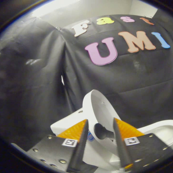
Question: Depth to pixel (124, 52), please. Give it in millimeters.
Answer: 603mm.

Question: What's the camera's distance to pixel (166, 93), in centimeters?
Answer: 45.1cm.

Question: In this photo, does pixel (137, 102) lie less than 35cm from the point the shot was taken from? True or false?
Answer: False.

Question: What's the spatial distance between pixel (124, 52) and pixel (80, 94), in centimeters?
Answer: 63.1cm.

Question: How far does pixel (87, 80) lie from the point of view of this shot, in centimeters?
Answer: 73.8cm.

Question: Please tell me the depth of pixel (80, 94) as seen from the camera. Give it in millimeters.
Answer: 765mm.

